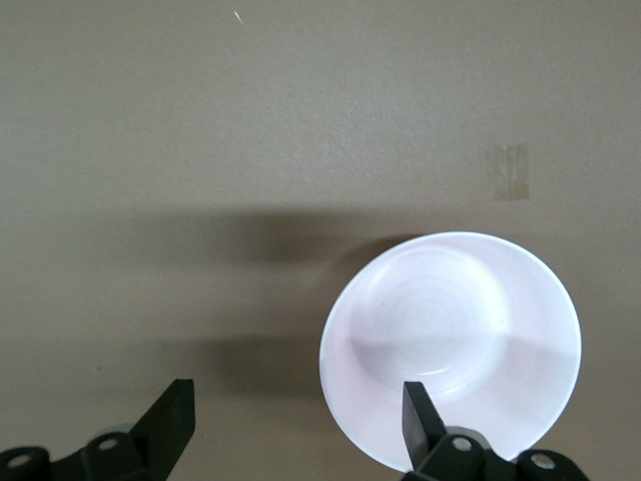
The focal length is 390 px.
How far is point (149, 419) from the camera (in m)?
0.12
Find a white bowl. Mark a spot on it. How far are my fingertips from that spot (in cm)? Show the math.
Where the fingertips would meet: at (299, 391), depth ≈ 16.4 cm
White bowl: at (459, 313), depth ≈ 21.7 cm
Forward = object depth - fingertip depth = 21.7 - 16.4 = 5.3 cm
Right of the fingertips ≈ 8.6 cm
Down from the fingertips ≈ -2.4 cm
Distance = √(forward² + right² + down²) = √(5.3² + 8.6² + (-2.4)²) = 10.4 cm
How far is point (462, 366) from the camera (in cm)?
22.2
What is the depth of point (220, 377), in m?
0.22
